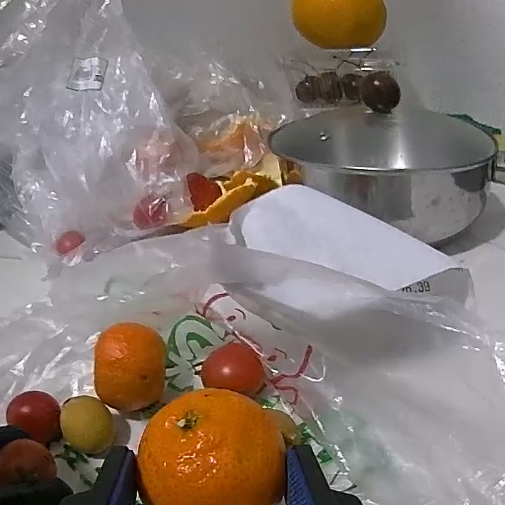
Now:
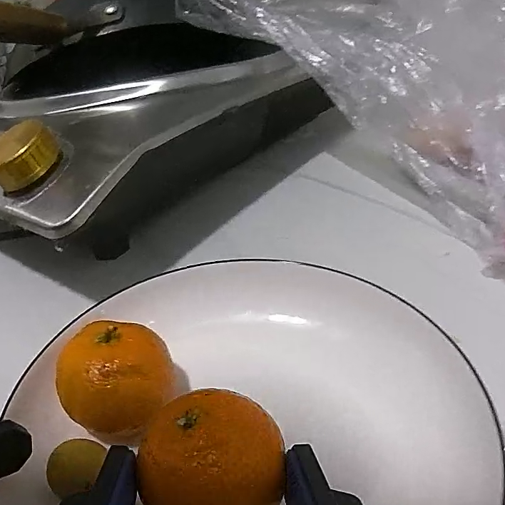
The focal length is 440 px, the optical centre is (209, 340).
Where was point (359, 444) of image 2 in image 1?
out of view
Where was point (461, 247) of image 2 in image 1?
[42, 265]
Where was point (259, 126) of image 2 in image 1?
out of view
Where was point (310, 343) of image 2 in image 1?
out of view
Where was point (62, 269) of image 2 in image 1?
out of view
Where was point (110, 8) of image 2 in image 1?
out of view
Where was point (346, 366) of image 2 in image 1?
out of view
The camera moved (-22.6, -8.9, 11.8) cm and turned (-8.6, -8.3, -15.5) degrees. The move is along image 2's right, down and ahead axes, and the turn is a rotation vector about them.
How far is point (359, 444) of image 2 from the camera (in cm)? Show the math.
Same point in image 1: out of view, so can't triangulate
Depth: about 15.4 cm
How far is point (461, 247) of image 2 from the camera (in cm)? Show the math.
Same point in image 1: (42, 265)
Lens distortion: too large to triangulate
Depth: about 24.4 cm
